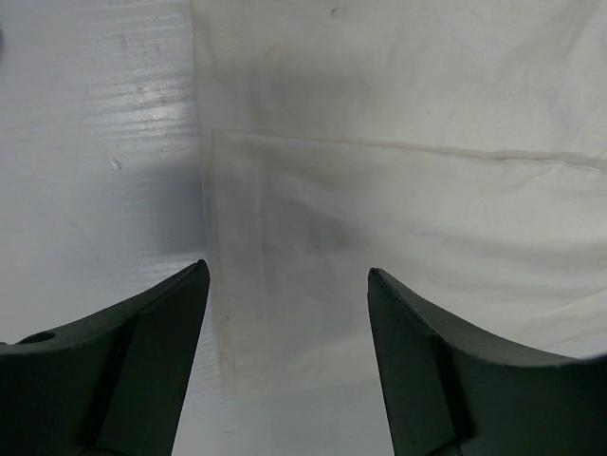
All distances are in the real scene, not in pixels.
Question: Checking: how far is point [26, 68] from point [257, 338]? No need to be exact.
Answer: About 0.17 m.

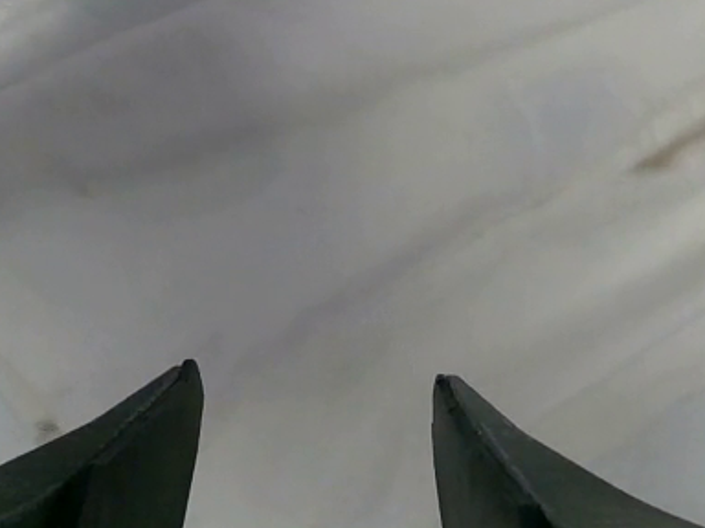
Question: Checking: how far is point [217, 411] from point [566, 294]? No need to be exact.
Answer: About 0.14 m.

